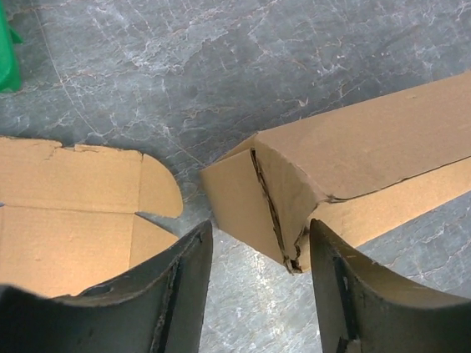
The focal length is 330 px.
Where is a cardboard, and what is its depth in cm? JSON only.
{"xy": [368, 165], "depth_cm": 15.2}
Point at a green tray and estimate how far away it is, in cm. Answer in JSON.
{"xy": [6, 78], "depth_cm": 21.6}
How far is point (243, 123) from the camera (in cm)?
33.0
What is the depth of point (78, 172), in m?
0.27
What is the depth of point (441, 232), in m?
0.41
